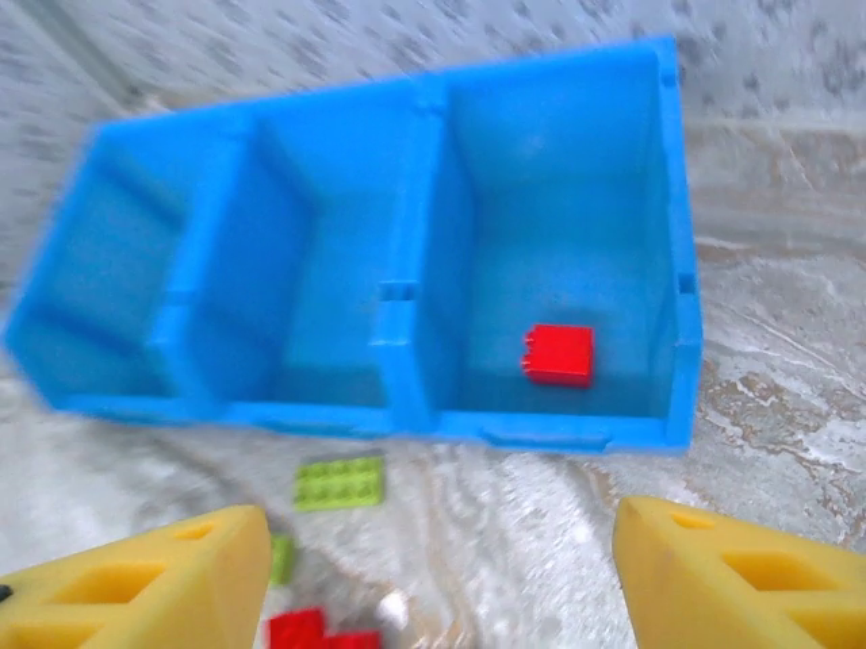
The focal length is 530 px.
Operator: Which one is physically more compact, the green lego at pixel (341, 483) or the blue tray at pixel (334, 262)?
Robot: The green lego.
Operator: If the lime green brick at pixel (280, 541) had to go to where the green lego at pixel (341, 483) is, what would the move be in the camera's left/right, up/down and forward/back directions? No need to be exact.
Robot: 0.04 m to the right; 0.04 m up; 0.01 m forward.
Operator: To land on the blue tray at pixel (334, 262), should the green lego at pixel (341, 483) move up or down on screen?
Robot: Up.
